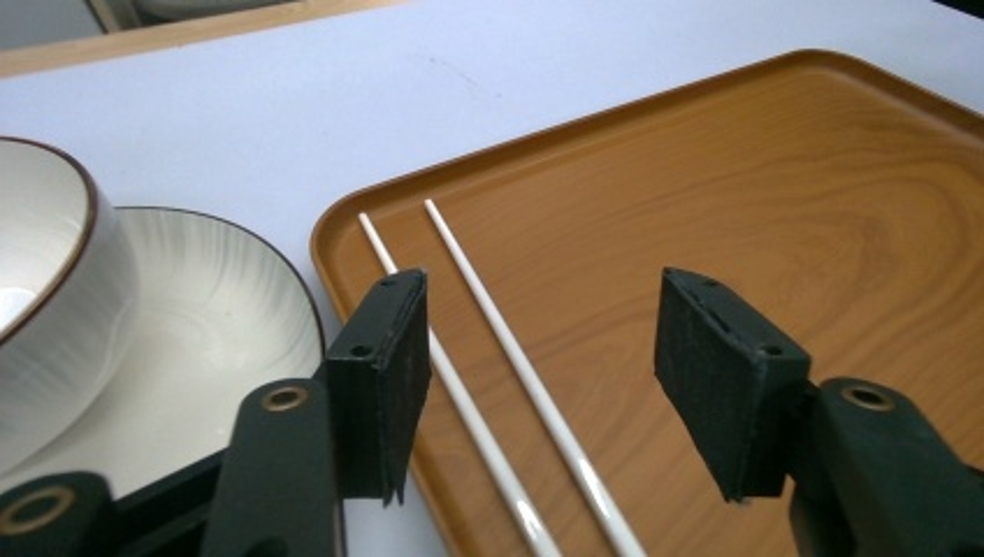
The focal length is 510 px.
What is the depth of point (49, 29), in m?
1.009
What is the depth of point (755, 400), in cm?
7.0
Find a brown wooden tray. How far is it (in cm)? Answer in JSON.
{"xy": [783, 179], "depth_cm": 26.9}
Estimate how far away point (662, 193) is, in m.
0.258
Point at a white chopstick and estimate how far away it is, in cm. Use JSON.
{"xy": [609, 516], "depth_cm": 15.6}
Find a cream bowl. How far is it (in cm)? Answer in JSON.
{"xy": [70, 288], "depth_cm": 12.4}
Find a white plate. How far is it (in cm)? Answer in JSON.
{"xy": [226, 330], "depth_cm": 19.0}
